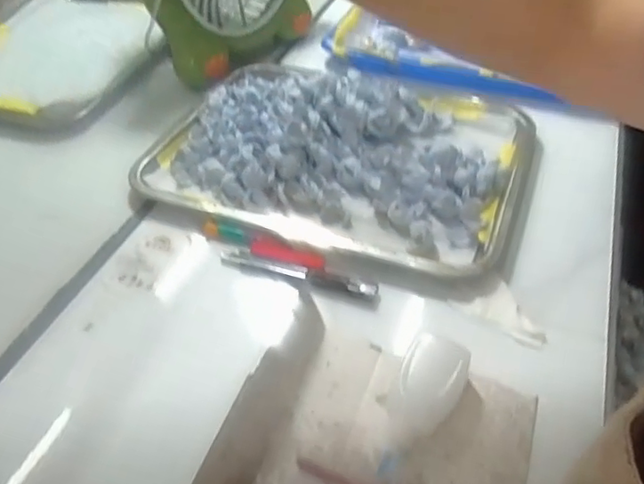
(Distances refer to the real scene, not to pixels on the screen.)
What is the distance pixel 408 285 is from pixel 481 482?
0.557 ft

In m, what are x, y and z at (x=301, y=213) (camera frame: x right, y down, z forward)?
(-0.019, -0.026, 0.542)

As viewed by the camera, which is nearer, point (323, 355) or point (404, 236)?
point (323, 355)

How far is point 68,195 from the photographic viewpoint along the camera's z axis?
1.961 ft

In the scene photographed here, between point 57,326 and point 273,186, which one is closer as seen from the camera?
point 57,326

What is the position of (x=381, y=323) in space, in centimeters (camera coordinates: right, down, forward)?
(4.5, 6.2, 45.7)

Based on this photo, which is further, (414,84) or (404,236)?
(414,84)

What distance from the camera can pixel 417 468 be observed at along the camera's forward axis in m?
0.37

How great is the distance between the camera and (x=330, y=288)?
18.75 inches

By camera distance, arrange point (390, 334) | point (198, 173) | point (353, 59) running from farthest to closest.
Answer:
point (353, 59), point (198, 173), point (390, 334)

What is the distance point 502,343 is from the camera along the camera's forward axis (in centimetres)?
44.2

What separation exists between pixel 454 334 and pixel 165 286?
9.23 inches

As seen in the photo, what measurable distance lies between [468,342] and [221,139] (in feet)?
1.03

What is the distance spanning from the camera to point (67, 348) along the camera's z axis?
448mm

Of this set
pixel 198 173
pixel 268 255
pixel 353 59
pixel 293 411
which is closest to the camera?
pixel 293 411

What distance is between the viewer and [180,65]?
68.1 centimetres

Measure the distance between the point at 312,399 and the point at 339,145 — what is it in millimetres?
271

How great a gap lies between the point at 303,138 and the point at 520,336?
0.858 ft

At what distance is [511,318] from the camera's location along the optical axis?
45.6 cm

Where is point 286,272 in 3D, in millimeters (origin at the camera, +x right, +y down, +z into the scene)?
(-29, 25, 491)

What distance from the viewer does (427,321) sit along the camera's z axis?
46.1 centimetres

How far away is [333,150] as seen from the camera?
58.4cm

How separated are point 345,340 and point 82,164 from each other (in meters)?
0.36
